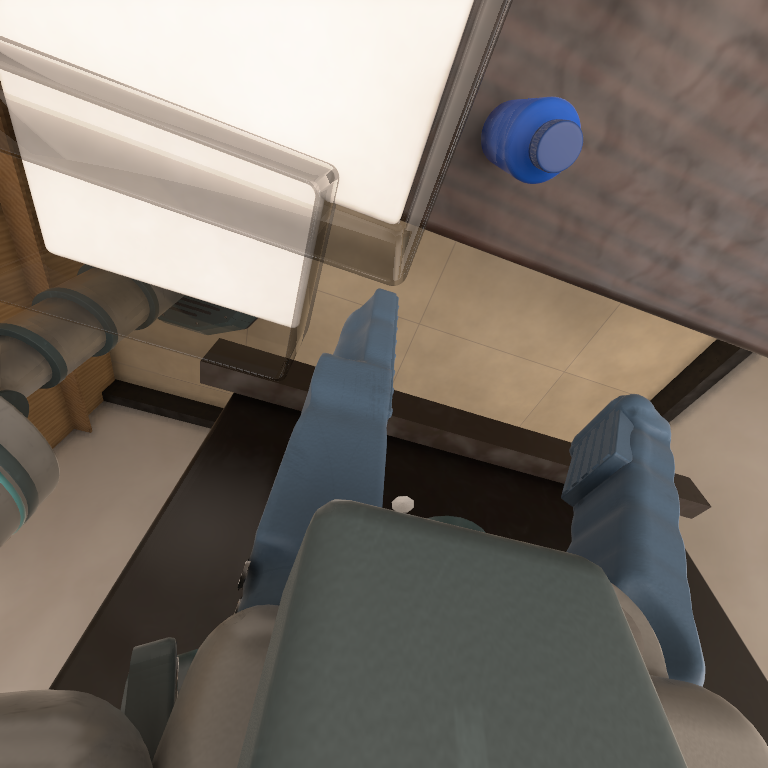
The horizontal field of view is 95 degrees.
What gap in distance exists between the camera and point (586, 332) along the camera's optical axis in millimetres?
1253

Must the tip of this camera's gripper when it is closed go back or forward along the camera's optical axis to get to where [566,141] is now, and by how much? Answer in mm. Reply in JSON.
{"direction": "forward", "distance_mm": 37}

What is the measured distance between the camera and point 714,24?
0.245m

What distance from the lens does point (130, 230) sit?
33.5 cm

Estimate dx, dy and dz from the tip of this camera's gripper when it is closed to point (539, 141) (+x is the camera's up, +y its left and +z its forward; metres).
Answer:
(0.106, -0.081, 0.038)

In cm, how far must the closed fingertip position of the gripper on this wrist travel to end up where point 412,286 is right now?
108.6

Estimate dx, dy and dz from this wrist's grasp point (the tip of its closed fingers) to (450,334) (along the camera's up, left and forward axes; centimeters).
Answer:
(15.8, -24.2, 114.2)

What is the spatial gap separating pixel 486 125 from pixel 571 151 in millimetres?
117

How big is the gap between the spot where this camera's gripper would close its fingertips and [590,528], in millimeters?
100

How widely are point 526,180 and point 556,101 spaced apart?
4.0cm

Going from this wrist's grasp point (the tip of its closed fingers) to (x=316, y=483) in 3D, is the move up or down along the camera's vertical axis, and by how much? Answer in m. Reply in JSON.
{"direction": "down", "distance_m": 0.042}

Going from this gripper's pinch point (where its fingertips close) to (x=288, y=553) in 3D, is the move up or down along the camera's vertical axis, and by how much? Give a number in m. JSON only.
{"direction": "down", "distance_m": 0.050}

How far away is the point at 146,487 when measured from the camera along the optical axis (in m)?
1.278

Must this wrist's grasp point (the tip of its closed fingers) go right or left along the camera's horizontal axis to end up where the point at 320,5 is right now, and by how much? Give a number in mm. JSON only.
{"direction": "left", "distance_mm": 44}

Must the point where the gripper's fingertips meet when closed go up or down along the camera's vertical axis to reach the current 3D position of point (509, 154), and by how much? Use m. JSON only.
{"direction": "up", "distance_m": 0.117}

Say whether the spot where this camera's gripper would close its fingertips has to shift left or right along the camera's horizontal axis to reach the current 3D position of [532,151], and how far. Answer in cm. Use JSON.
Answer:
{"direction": "right", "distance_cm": 8.1}

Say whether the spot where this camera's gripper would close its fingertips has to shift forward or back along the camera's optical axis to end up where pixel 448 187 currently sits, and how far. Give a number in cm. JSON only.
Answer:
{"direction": "forward", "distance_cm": 16.8}

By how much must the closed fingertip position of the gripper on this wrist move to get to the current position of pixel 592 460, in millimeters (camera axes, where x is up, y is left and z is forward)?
(-50, -71, -27)

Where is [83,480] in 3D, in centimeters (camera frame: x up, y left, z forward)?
(-33.7, 104.9, 122.8)

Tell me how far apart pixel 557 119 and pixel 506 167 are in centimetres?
4.0
